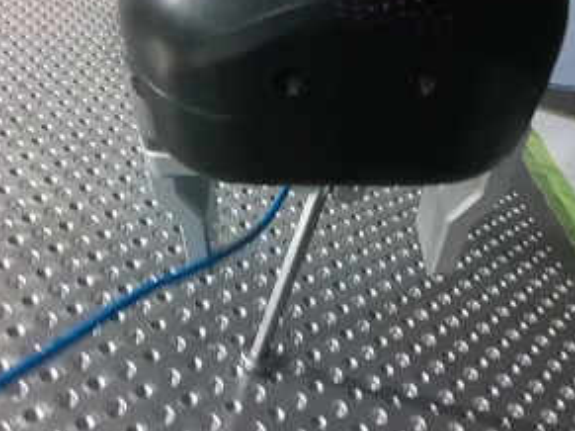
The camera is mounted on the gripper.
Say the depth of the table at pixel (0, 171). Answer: 35.5 cm
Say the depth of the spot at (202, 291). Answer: 32.0 cm
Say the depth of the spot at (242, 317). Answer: 31.8 cm
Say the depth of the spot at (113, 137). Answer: 42.1 cm
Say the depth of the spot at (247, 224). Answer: 38.4 cm
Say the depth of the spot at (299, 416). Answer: 27.2 cm
